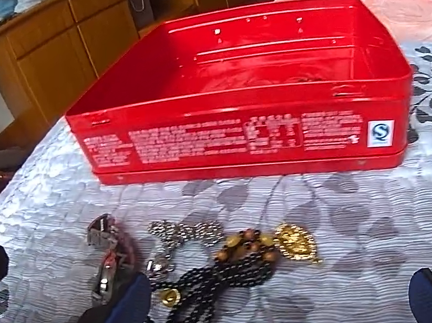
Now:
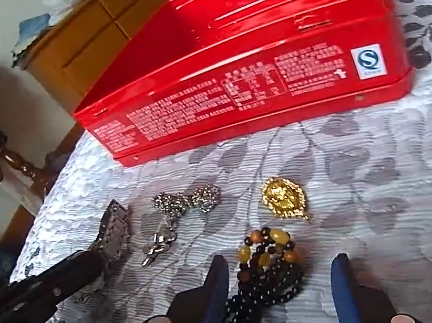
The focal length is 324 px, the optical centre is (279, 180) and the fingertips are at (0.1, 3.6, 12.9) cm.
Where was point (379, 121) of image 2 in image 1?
[375, 185]
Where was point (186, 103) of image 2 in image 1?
[199, 135]
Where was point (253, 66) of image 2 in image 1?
[280, 117]
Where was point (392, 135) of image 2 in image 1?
[388, 198]
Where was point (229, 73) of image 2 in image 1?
[256, 118]
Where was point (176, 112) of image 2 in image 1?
[185, 142]
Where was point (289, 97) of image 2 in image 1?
[301, 150]
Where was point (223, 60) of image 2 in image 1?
[253, 104]
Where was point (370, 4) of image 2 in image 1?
[398, 87]
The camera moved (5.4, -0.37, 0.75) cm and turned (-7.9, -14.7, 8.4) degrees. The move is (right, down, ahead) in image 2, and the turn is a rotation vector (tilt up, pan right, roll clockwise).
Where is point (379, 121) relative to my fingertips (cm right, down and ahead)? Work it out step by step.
In image 1: (375, 185)
Lens distortion: small
With the camera's turn undone = (375, 185) rotated by (7.9, 14.7, -8.4) degrees = (473, 115)
Shift in x = 473 − 379 = 94 px
Pixels from centre = 473 − 279 = 194 px
Depth = (focal length × move right − pixels from centre × move ahead) / shift = (324 × 5.4 − 194 × 0.75) / 94 = (1749.6 − 145.5) / 94 = 1604.1 / 94 = 17.1 cm
Right of the camera ≈ 5.5 cm
Down from the camera ≈ -3.2 cm
From the fingertips = (right, down, depth) − fingertips = (5.5, -3.2, 17.1) − (0.1, 3.6, 12.9) = (5.4, -6.8, 4.2) cm
Would the fingertips close on that exact spot? no
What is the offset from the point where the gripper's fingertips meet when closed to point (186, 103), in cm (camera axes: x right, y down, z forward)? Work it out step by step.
In image 1: (199, 135)
Lens distortion: small
With the camera's turn undone = (199, 135) rotated by (7.9, 14.7, -8.4) degrees = (274, 97)
Shift in x = 274 − 186 = 88 px
Pixels from centre = 274 − 279 = -5 px
Depth = (focal length × move right − pixels from centre × move ahead) / shift = (324 × 5.4 − (-5) × 0.75) / 88 = (1749.6 − (-3.75)) / 88 = 1753.35 / 88 = 19.9 cm
Right of the camera ≈ -6.0 cm
Down from the camera ≈ -5.0 cm
From the fingertips = (right, down, depth) − fingertips = (-6.0, -5.0, 19.9) − (0.1, 3.6, 12.9) = (-6.1, -8.6, 7.0) cm
Would the fingertips close on that exact spot? no
